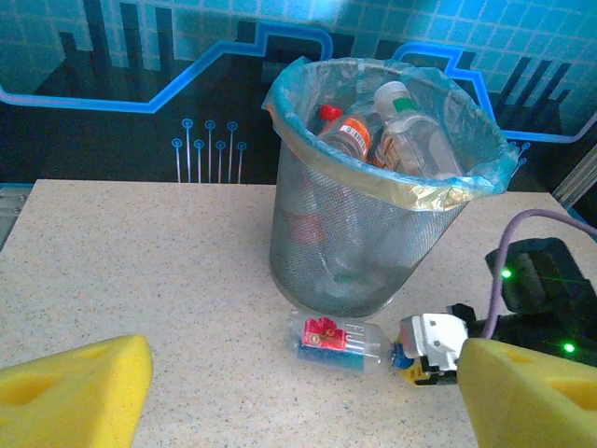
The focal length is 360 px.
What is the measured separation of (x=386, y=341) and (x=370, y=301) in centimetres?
5.6

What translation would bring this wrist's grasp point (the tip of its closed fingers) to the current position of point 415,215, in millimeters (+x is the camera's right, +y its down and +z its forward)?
(111, -42, 255)

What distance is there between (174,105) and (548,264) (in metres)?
0.538

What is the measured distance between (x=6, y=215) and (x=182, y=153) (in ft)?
0.959

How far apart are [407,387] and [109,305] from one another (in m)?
0.413

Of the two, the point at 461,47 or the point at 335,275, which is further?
the point at 461,47

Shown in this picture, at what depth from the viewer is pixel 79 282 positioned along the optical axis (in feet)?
1.643

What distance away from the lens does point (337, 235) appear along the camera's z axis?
15.09 inches

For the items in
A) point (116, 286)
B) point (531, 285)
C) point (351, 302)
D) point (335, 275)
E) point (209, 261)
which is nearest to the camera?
point (531, 285)

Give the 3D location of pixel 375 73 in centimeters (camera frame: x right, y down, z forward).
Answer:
(10.2, -19.9, 48.0)

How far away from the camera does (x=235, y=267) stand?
0.566 m

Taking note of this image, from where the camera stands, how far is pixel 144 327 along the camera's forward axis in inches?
18.65

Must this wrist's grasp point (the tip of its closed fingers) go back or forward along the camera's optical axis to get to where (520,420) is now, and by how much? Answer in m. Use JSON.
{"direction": "back", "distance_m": 0.025}

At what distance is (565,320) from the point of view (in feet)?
1.053

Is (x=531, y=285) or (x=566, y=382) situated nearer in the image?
(x=566, y=382)

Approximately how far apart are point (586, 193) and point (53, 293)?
1.073 meters

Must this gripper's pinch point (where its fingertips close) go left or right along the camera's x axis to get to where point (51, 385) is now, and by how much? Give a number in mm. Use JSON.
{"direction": "left", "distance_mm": 49}

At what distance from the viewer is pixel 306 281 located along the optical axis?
47.0cm

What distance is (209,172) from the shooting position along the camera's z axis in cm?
67.5

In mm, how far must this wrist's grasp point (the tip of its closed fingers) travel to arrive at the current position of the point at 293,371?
407

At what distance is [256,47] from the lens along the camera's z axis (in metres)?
0.530

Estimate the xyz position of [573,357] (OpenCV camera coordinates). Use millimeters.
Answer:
(241, 117, 315)

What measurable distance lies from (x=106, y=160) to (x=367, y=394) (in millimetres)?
555

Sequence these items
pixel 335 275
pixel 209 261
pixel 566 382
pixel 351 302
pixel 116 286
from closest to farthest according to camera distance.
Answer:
pixel 566 382 < pixel 335 275 < pixel 351 302 < pixel 116 286 < pixel 209 261

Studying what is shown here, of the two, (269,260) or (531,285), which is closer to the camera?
(531,285)

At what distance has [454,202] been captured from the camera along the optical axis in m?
0.327

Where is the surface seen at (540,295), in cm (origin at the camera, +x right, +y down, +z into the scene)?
(22.2, 6.6, 33.0)
